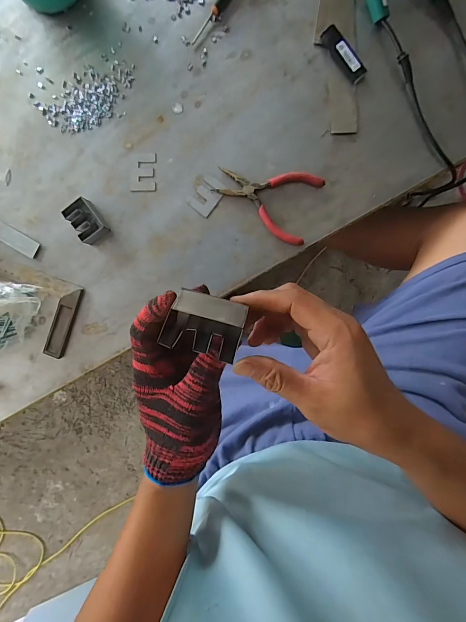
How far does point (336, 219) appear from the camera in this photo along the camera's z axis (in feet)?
1.603

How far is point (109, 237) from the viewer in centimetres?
50.7

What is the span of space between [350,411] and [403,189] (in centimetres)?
37.8

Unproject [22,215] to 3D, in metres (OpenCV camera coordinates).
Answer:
(-0.315, -0.143, 0.509)

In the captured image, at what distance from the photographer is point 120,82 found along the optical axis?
492mm

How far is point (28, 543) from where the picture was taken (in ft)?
4.498

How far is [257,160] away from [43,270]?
35.8cm

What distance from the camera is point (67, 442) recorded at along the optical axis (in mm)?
1315

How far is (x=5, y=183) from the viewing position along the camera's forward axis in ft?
1.672

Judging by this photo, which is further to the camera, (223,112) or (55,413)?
(55,413)

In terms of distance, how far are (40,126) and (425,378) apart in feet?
2.109

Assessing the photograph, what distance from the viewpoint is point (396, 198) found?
48.4 centimetres

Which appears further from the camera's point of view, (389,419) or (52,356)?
(52,356)

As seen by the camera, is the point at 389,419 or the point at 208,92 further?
the point at 208,92

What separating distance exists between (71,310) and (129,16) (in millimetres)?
431

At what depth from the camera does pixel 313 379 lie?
23.9 centimetres

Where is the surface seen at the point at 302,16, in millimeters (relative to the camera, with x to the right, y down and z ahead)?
(96, -406, 471)

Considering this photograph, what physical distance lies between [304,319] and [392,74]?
1.443 feet

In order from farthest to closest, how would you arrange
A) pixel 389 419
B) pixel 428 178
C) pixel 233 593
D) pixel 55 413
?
pixel 55 413 → pixel 428 178 → pixel 233 593 → pixel 389 419

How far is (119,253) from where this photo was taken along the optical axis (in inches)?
20.01

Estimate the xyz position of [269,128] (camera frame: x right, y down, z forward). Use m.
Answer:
(0.053, -0.260, 0.485)

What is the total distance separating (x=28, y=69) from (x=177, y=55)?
0.725ft

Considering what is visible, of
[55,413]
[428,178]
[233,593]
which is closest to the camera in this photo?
[233,593]
